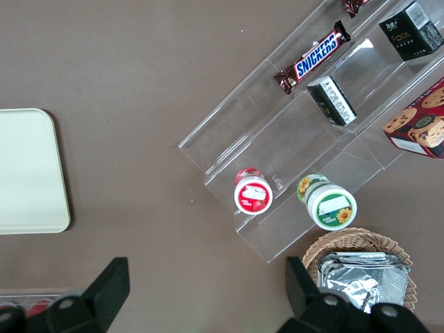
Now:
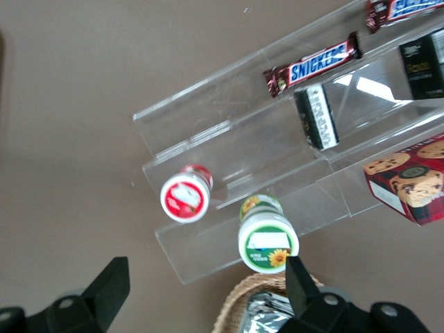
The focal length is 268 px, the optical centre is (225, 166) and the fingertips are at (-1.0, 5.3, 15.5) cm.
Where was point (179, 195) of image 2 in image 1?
[249, 195]
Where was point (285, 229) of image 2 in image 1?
[342, 193]
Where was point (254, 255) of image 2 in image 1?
[326, 219]
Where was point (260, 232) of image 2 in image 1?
[325, 201]
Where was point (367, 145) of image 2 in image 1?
[381, 110]
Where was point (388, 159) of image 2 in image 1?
[400, 117]
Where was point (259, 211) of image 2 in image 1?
[317, 186]
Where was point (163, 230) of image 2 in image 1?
[241, 226]
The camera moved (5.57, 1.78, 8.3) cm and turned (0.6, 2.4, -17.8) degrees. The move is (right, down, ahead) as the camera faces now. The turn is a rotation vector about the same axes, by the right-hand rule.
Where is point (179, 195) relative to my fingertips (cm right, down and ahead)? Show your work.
Match in image 1: (249, 195)
Lens distortion: small
Without the rotation = (249, 195) rotated by (-0.6, -2.4, 17.8) degrees = (227, 202)
Disparity in x = 227 - 179 = 48 px
Pixels from centre = 227 - 225 = 2 px
Depth = (focal length * move right - pixels from centre * move ahead) / disparity = (268 * 5.57 - 2 * 8.3) / 48 = (1492.76 - 16.6) / 48 = 1476.16 / 48 = 30.8 cm
Right of the camera = (x - centre x) * depth / focal length = (179 - 225) * 30.8 / 268 = -5.3 cm
Down from the camera = (y - centre y) * depth / focal length = (195 - 166) * 30.8 / 268 = 3.3 cm
Offset = (right, down, depth) - fingertips = (-5.3, 3.3, 30.8) - (-1.0, 5.3, 15.5) = (-4.3, -2.0, 15.3) cm
Between the fingers? no
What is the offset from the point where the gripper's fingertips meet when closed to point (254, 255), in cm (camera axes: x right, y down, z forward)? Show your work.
Match in image 1: (326, 219)
Lens distortion: small
Without the rotation = (326, 219) rotated by (-0.6, -2.4, 17.8) degrees = (293, 248)
Disparity in x = 293 - 254 = 39 px
Pixels from centre = 293 - 225 = 68 px
Depth = (focal length * move right - pixels from centre * move ahead) / disparity = (268 * 5.57 - 68 * 8.3) / 39 = (1492.76 - 564.4) / 39 = 928.36 / 39 = 23.8 cm
Right of the camera = (x - centre x) * depth / focal length = (254 - 225) * 23.8 / 268 = 2.6 cm
Down from the camera = (y - centre y) * depth / focal length = (255 - 166) * 23.8 / 268 = 7.9 cm
Offset = (right, down, depth) - fingertips = (2.6, 7.9, 23.8) - (-1.0, 5.3, 15.5) = (3.6, 2.6, 8.3) cm
Between the fingers? no
